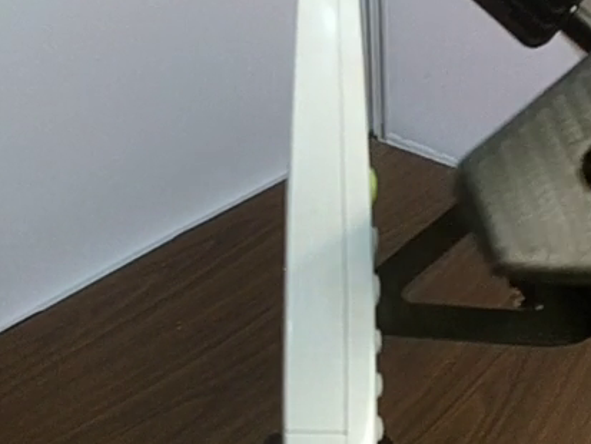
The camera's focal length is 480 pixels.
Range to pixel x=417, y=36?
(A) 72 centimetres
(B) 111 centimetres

A

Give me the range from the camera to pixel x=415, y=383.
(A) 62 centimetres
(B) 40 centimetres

B

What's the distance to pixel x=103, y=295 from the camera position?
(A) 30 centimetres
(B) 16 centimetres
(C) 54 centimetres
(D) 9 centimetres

C

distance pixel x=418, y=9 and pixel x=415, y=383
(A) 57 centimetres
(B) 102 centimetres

A

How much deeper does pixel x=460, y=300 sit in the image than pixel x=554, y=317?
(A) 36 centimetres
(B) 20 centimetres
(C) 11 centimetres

A

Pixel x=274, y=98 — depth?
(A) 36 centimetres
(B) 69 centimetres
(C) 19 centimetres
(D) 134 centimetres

B

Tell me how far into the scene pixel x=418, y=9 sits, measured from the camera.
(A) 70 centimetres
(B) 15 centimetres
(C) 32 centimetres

A

